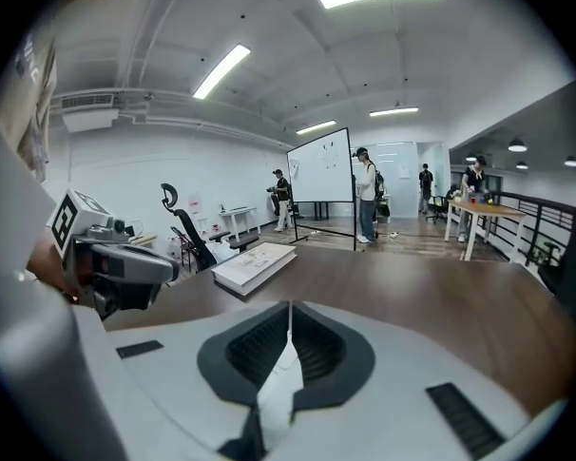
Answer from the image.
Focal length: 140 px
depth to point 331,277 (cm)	39
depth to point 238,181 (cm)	379
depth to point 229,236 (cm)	359
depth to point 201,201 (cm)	299
